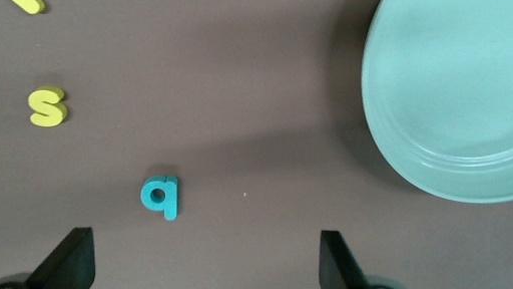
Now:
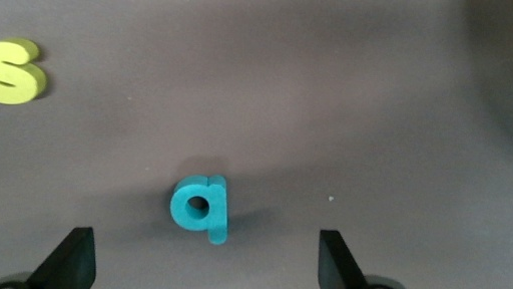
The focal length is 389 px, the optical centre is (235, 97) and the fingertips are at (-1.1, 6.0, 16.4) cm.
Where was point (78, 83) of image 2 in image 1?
[87, 114]
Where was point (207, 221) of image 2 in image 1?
[163, 205]
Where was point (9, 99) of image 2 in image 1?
[44, 123]
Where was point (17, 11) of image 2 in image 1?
[53, 71]
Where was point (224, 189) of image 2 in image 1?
[176, 184]
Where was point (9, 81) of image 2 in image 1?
[45, 113]
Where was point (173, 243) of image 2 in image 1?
[141, 218]
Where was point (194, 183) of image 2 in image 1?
[157, 180]
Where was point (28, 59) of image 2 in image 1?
[58, 100]
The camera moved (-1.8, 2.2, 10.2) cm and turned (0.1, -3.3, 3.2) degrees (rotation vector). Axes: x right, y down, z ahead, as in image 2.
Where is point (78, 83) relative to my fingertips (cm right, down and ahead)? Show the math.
In image 1: (87, 114)
Lens distortion: small
Corrected for the turn = (87, 114) rotated by (-0.1, 3.3, -3.2) degrees = (113, 122)
Parallax in y = 122 − 83 = 39 px
Pixels from centre = 122 − 97 = 25 px
Depth = (focal length × move down − pixels from centre × move ahead) / parallax = (389 × 2.2 − 25 × 10.2) / 39 = (855.8 − 255) / 39 = 600.8 / 39 = 15.4 cm
Right of the camera = (x − centre x) × depth / focal length = (78 − 235) × 15.4 / 389 = -6.2 cm
Down from the camera = (y − centre y) × depth / focal length = (83 − 97) × 15.4 / 389 = -0.6 cm
Offset = (right, down, depth) − fingertips = (-6.2, -0.6, 15.4) − (-1.1, 6.0, 16.4) = (-5.1, -6.6, -1.0) cm
Would closing now pinch that exact spot? no
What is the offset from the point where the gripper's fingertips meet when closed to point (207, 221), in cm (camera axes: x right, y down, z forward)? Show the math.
In image 1: (163, 205)
Lens distortion: small
Corrected for the turn = (163, 205) rotated by (-0.1, 3.3, -3.2) degrees = (192, 208)
Parallax in x = 192 − 207 = -15 px
Pixels from centre = 192 − 235 = -43 px
Depth = (focal length × move right − pixels from centre × move ahead) / parallax = (389 × (-1.8) − (-43) × 10.2) / (-15) = (-700.2 − (-438.6)) / (-15) = -261.6 / (-15) = 17.4 cm
Right of the camera = (x − centre x) × depth / focal length = (207 − 235) × 17.4 / 389 = -1.3 cm
Down from the camera = (y − centre y) × depth / focal length = (221 − 97) × 17.4 / 389 = 5.5 cm
Offset = (right, down, depth) − fingertips = (-1.3, 5.5, 17.4) − (-1.1, 6.0, 16.4) = (-0.2, -0.5, 1.0) cm
Would closing now pinch that exact spot? maybe
